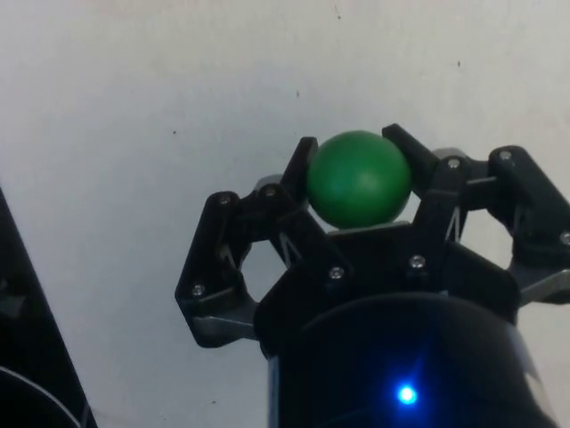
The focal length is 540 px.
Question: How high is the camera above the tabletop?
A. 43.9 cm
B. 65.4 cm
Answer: A. 43.9 cm

